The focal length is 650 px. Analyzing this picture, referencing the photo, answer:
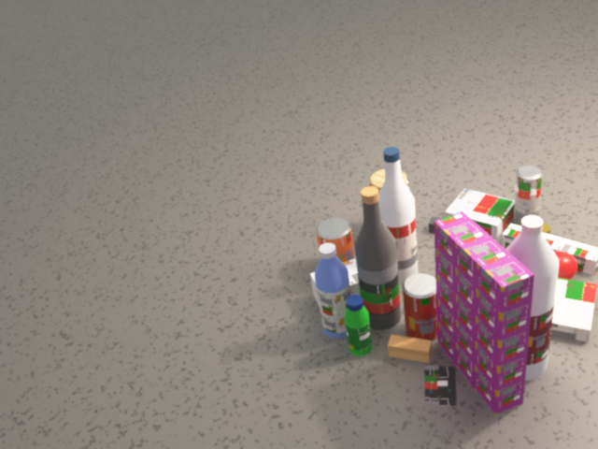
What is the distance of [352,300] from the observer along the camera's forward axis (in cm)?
117.3

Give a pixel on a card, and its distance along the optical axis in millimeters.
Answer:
[440, 385], 1145 millimeters

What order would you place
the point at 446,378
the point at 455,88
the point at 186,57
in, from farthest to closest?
the point at 186,57 > the point at 455,88 > the point at 446,378

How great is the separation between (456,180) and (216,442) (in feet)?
2.94

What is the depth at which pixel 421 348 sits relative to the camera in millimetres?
1182

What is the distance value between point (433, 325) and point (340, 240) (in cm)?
26.9

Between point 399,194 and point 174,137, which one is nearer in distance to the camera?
point 399,194

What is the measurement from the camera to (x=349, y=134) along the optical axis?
1.92m

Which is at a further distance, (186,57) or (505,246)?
(186,57)

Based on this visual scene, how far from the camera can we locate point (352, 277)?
1.31m

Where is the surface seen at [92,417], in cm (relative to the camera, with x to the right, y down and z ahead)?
(-38.0, 35.6, 120.3)

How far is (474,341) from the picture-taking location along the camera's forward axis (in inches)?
41.86

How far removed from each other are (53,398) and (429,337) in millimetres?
726

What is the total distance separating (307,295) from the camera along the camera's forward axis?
1384mm

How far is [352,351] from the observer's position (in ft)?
4.03

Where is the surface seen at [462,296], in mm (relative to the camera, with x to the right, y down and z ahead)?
(263, 116, 1046)

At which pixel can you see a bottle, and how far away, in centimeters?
[332, 291], 120.0 centimeters

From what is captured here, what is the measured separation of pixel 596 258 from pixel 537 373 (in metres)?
0.31

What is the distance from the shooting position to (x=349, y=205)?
1627 millimetres
